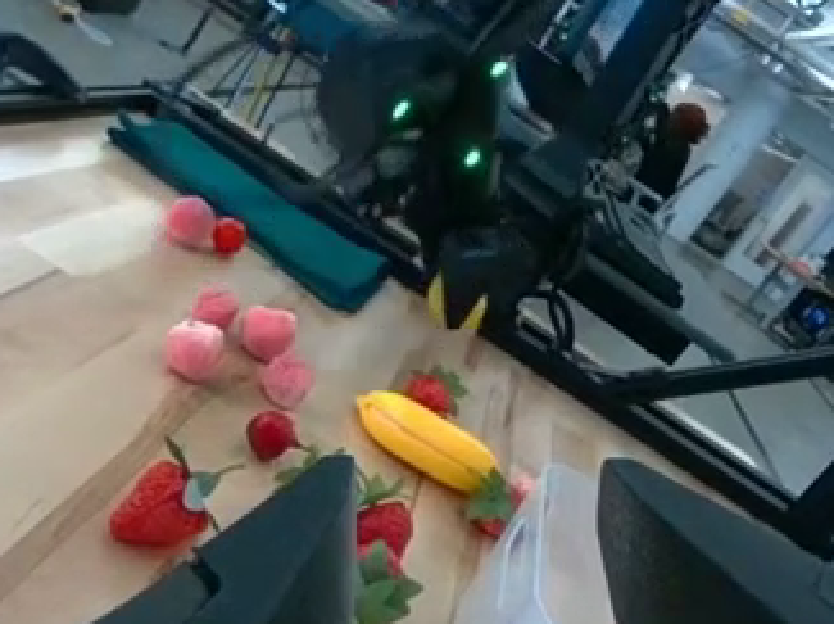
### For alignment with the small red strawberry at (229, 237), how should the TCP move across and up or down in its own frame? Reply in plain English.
Move the gripper 11.2 centimeters to the left and 4.8 centimeters down.

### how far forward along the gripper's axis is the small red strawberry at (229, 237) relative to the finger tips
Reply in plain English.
37.4 centimeters in the pointing direction.

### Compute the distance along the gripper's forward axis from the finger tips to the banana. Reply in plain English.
27.3 centimeters ahead.

